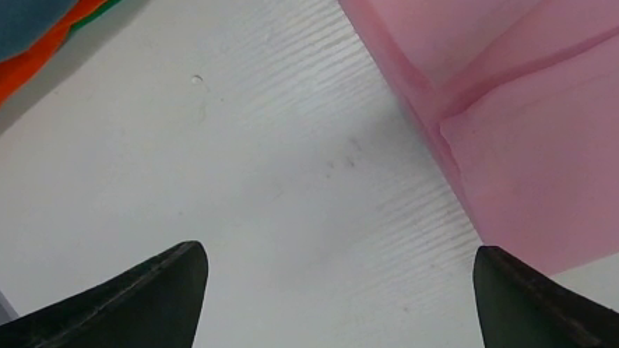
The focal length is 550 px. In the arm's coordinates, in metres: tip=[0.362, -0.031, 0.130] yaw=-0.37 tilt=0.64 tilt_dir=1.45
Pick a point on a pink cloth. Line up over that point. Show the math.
Pink cloth: at (586, 20)
Going straight down, the gripper lands at: (392, 166)
Gap right in the picture: about 0.079 m
Gap up in the picture: about 0.065 m
Picture right, in the arm's axes = (cos(yaw), sin(yaw)) = (cos(-0.37), sin(-0.37)) = (0.932, -0.362)
Picture up, in the arm's axes = (-sin(yaw), cos(yaw)) = (0.362, 0.932)
Move = gap right * picture right + gap up * picture up = 0.079 * (0.932, -0.362) + 0.065 * (0.362, 0.932) = (0.097, 0.032) m
Goal = tip + move = (0.362, -0.031) + (0.097, 0.032) = (0.459, 0.001) m
Distance to move = sqrt(0.097^2 + 0.032^2) = 0.102 m
Lined up before the move (within 0.02 m)? 0.102 >= 0.02, so no
